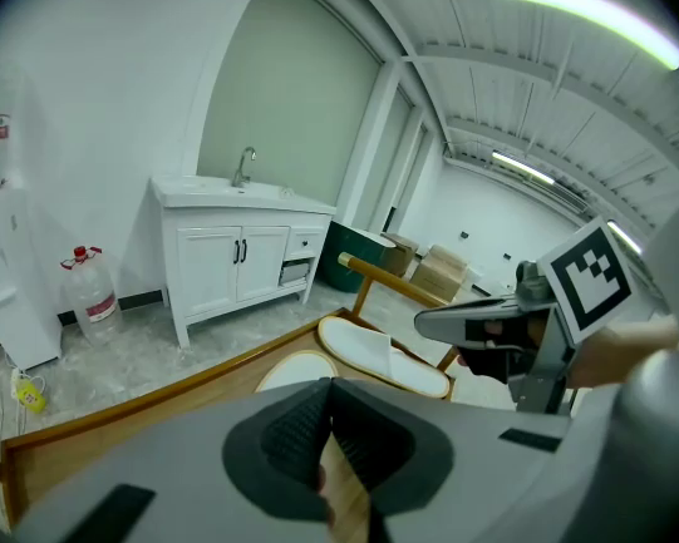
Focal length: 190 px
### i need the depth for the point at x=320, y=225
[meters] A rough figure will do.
~1.23 meters

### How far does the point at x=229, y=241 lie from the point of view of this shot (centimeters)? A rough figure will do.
~78 centimeters

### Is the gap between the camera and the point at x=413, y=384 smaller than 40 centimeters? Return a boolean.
True

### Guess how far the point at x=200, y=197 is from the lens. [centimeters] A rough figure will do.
~57 centimeters

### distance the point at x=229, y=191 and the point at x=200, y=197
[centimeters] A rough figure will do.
~36 centimeters

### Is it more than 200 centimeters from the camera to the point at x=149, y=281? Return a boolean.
False

